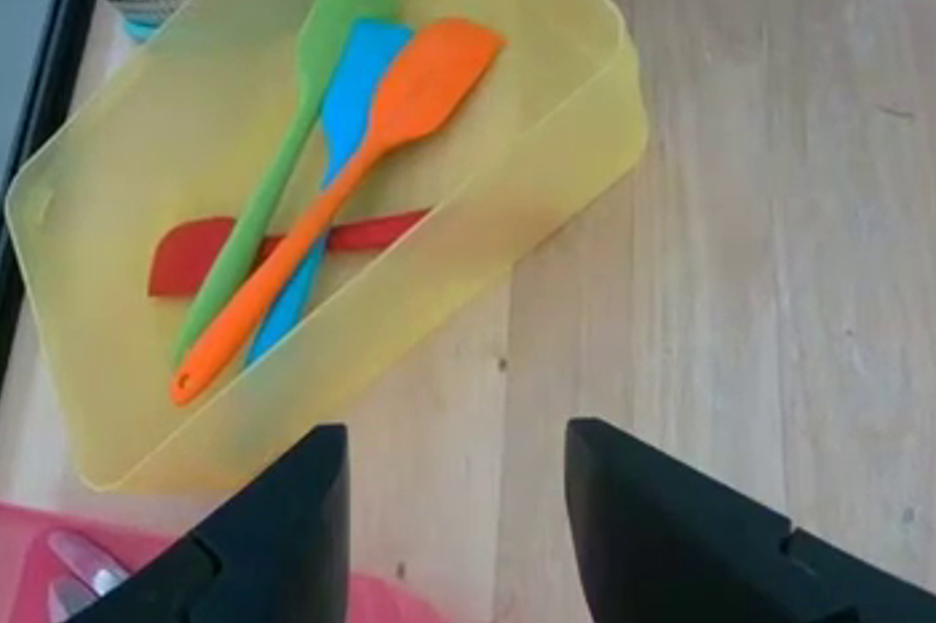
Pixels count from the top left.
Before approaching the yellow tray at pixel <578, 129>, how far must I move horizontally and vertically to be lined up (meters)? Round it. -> 0.06 right, 0.01 up
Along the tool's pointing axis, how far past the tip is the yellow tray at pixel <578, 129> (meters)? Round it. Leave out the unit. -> 0.19
